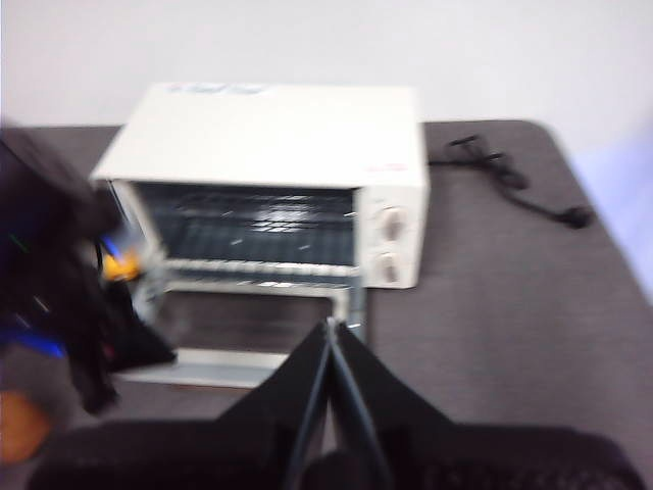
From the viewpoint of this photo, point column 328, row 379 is 11 cm away.
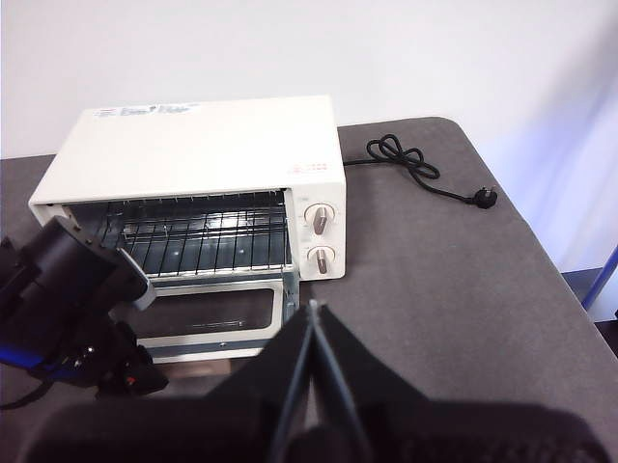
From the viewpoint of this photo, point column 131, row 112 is 61 cm away.
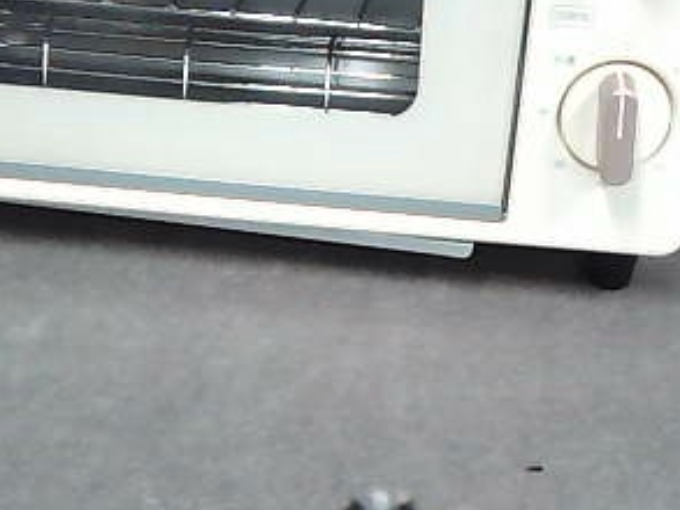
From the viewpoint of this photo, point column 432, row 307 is 38 cm away.
